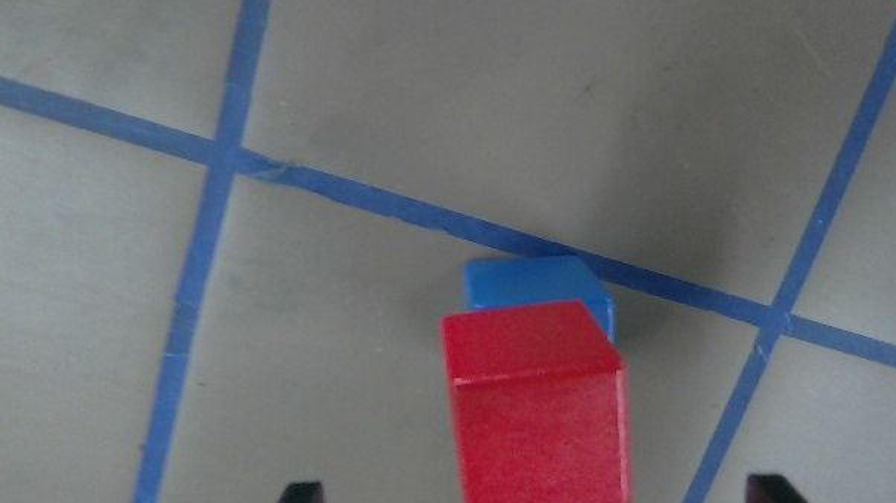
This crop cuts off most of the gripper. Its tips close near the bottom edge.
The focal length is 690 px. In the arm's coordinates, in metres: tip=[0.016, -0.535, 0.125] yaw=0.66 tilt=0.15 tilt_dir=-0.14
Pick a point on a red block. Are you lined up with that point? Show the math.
Red block: at (538, 374)
Going straight down, the gripper lands at: (511, 431)
Error right in the image ~ 0.008 m
Error up in the image ~ 0.015 m
Image right, in the arm's axes = (cos(yaw), sin(yaw)) = (cos(0.66), sin(0.66)) = (0.790, 0.613)
Image up, in the arm's axes = (-sin(yaw), cos(yaw)) = (-0.613, 0.790)
Move = error right * image right + error up * image up = 0.008 * (0.790, 0.613) + 0.015 * (-0.613, 0.790) = (-0.003, 0.017) m
Target = tip + move = (0.016, -0.535) + (-0.003, 0.017) = (0.013, -0.518) m
Distance to move = sqrt((-0.003)**2 + 0.017**2) = 0.017 m
Lined up (within 0.02 m)? 0.017 < 0.02, so yes
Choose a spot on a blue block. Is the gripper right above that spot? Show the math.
Blue block: at (497, 282)
Going straight down, the gripper lands at: (511, 431)
Error right in the image ~ 0.006 m (measured parallel to the ground, though from here the point appears left of the landing spot)
Error up in the image ~ 0.023 m
Image right, in the arm's axes = (cos(yaw), sin(yaw)) = (cos(0.66), sin(0.66)) = (0.790, 0.613)
Image up, in the arm's axes = (-sin(yaw), cos(yaw)) = (-0.613, 0.790)
Move = error right * image right + error up * image up = 0.006 * (0.790, 0.613) + 0.023 * (-0.613, 0.790) = (-0.009, 0.022) m
Target = tip + move = (0.016, -0.535) + (-0.009, 0.022) = (0.007, -0.513) m
Distance to move = sqrt((-0.009)**2 + 0.022**2) = 0.024 m
Lined up (within 0.02 m)? 0.024 >= 0.02, so no
